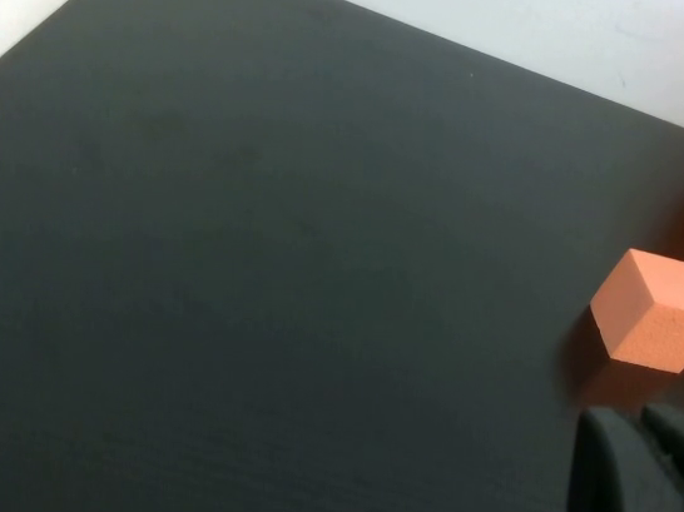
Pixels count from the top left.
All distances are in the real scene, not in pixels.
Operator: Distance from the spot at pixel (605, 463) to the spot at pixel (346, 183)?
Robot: 0.294 metres.
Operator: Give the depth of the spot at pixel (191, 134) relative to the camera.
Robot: 0.368 metres.
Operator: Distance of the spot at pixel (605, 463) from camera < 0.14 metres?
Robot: Yep.
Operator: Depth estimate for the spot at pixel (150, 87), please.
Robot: 0.389 metres.
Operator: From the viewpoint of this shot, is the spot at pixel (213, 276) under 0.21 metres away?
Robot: Nope.
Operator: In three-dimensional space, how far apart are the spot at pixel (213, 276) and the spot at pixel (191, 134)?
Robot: 0.098 metres.
